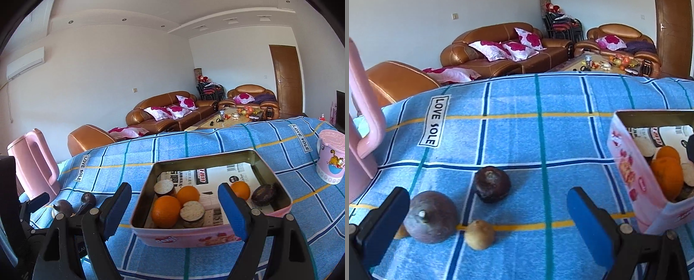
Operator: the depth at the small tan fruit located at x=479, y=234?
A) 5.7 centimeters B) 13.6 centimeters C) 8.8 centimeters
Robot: B)
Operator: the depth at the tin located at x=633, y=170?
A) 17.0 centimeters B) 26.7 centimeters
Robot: A)
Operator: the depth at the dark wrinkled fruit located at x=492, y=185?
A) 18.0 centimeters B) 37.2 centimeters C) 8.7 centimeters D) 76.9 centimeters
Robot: A)
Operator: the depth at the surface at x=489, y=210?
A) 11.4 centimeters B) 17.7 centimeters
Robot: B)
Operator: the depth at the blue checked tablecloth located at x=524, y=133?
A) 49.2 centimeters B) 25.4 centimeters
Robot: B)
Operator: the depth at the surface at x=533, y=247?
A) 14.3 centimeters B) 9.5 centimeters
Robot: A)
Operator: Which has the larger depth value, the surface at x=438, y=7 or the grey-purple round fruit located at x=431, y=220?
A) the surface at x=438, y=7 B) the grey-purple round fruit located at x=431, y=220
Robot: A)
